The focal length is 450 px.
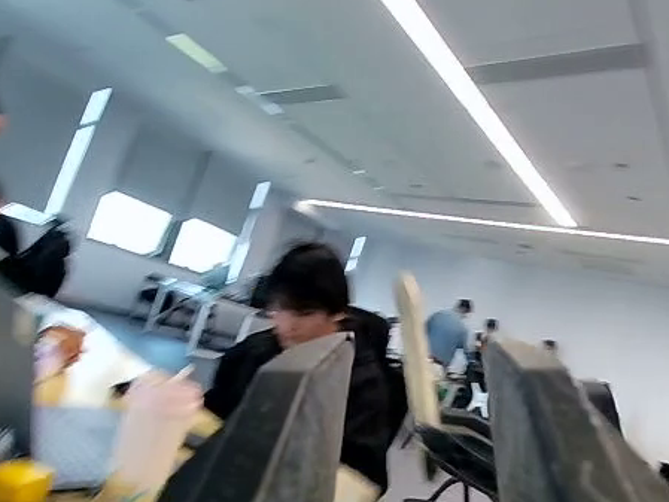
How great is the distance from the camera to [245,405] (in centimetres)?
6.8

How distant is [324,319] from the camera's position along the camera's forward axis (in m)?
0.97

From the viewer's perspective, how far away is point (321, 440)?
73mm

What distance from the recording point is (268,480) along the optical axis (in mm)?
57

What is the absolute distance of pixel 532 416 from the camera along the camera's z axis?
6.0 centimetres

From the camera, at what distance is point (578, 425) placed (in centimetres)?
5.8

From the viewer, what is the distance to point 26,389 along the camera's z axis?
0.59 metres

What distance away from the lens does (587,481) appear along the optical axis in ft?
0.17
